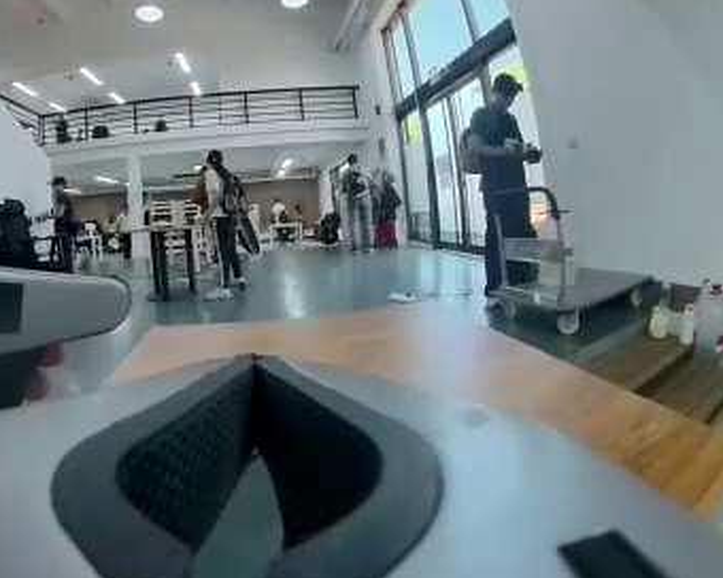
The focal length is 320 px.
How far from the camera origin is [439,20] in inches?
150.09

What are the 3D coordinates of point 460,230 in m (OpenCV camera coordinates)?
(1.447, -0.797, 4.766)

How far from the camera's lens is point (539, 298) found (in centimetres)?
207.8

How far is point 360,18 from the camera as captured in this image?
4908mm

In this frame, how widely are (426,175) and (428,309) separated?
4.648 meters

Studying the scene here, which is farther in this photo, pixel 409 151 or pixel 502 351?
pixel 409 151

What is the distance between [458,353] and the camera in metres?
0.843

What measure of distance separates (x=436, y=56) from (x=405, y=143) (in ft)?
5.673

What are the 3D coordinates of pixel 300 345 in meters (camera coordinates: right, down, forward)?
(-0.165, 0.163, 0.922)

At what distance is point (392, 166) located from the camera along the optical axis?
5826mm

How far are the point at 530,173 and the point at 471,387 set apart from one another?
126.38 inches

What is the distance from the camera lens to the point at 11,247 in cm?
181.6

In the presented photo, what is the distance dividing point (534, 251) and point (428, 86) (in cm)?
370.2

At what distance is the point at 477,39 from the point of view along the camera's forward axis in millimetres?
3262

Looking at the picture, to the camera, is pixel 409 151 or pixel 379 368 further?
pixel 409 151

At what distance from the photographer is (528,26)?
2.353 metres

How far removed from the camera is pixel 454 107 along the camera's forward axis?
165.03 inches

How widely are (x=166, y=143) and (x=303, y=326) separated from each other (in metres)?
5.993

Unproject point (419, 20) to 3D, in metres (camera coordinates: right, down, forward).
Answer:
(1.247, -4.153, 4.189)

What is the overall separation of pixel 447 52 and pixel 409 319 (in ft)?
14.895
